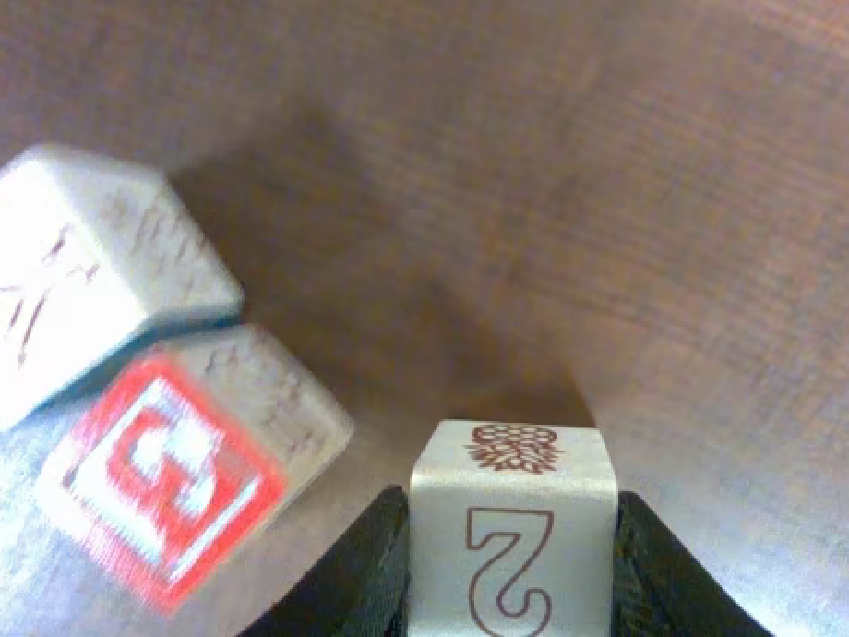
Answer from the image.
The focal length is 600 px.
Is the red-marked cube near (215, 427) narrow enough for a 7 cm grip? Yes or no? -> Yes
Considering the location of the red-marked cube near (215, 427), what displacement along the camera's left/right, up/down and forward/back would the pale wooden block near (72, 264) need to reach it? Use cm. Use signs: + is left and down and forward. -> [-2.1, 2.3, 0.0]
